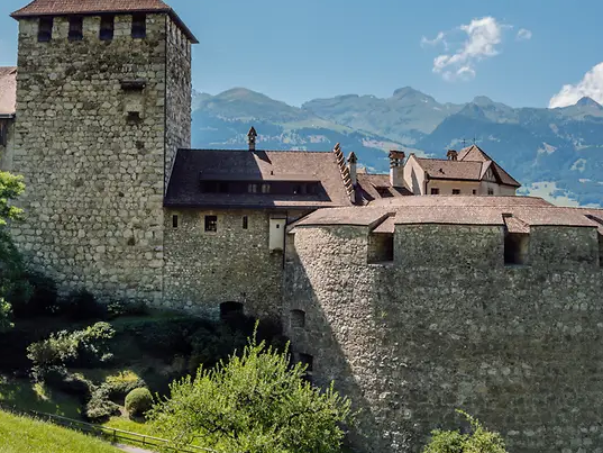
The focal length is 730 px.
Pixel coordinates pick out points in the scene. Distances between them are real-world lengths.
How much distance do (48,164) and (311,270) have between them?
55.5ft

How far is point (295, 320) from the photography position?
127ft

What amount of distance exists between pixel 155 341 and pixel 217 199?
8.96 meters

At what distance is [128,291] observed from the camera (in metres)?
41.2

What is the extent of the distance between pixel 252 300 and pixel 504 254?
14062mm

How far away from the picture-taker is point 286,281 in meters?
40.0

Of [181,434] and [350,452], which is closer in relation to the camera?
[181,434]

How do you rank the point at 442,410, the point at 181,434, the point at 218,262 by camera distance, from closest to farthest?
the point at 181,434 → the point at 442,410 → the point at 218,262

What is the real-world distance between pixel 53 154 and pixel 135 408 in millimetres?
16764

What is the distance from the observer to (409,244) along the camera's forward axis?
1340 inches

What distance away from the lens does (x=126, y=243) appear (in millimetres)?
41380

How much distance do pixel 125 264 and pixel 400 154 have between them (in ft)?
91.7

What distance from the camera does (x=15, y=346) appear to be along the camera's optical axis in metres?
36.7

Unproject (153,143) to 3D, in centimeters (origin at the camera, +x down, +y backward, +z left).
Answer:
(-481, -4146, 858)

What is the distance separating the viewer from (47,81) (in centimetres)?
4166

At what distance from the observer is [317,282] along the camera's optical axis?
36.9 metres

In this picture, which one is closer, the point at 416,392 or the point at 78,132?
the point at 416,392

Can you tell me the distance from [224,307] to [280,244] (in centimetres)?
479

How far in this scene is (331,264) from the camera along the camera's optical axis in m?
36.1

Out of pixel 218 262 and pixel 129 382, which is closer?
pixel 129 382

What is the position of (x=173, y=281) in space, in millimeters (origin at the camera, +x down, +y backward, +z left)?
(3139, -41245, 7312)

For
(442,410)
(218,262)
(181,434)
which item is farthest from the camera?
(218,262)

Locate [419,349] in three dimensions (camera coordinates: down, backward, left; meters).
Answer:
(5.45, -33.66, -5.20)
